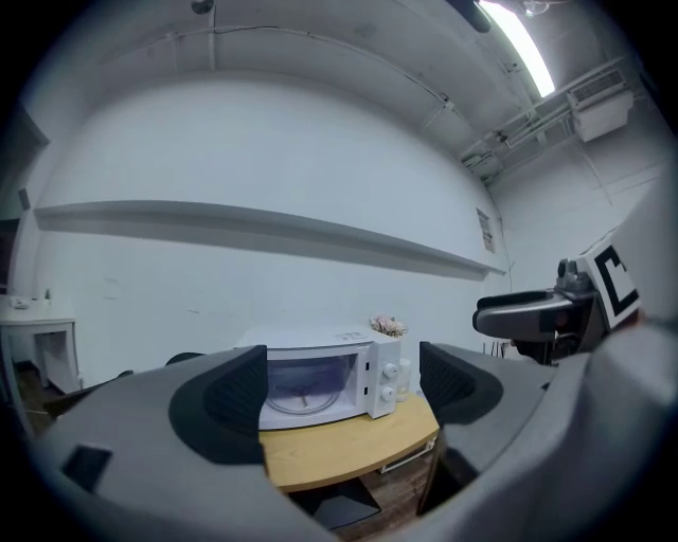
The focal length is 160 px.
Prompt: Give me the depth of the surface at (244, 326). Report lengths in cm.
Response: 69.6 cm

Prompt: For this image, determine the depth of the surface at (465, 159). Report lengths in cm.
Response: 173.4 cm

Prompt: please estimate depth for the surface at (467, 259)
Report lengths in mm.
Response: 1303 mm

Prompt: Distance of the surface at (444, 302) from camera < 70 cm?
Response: No

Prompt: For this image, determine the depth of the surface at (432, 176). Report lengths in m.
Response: 1.299 m

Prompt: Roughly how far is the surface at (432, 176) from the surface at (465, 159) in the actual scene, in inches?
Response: 50.6 in

